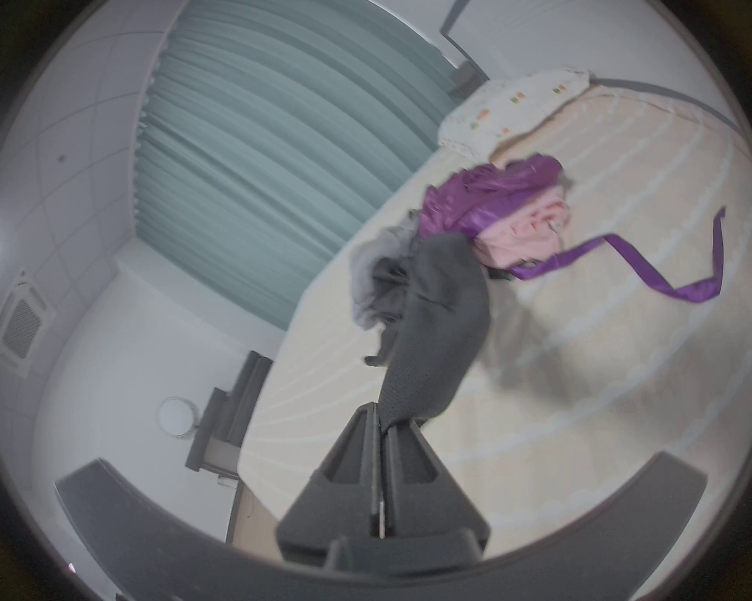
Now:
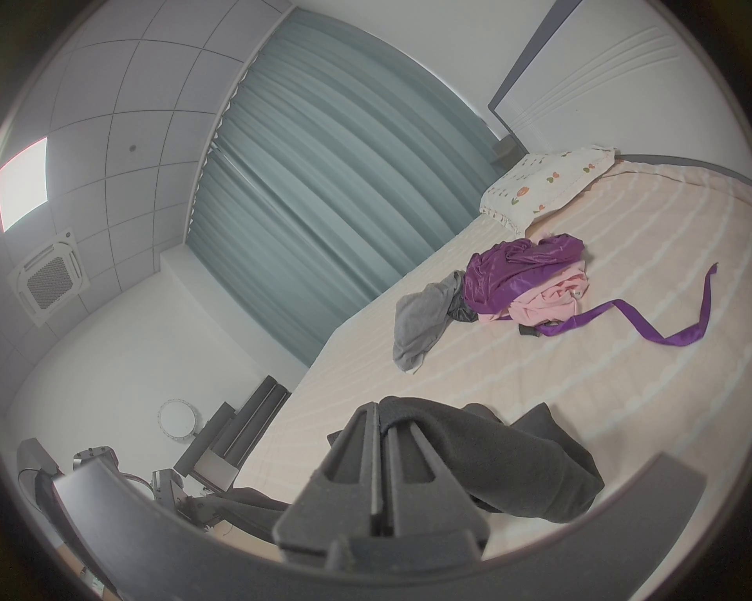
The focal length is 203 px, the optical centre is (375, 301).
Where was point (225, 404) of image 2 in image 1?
[215, 389]
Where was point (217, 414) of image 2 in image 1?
[211, 401]
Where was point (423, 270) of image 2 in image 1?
[381, 215]
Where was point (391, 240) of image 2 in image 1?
[348, 187]
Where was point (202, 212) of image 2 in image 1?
[146, 200]
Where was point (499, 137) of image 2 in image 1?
[456, 65]
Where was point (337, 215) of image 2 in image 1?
[285, 169]
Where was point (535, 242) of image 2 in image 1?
[500, 167]
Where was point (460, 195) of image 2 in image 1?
[418, 130]
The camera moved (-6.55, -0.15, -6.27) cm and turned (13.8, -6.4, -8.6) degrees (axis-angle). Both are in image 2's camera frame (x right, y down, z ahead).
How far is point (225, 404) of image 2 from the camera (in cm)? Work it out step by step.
Same point in image 1: (215, 389)
Lens distortion: too large to triangulate
Estimated depth ~ 185.2 cm
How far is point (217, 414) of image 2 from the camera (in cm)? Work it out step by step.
Same point in image 1: (211, 401)
Lens distortion: too large to triangulate
Estimated depth ~ 173.0 cm
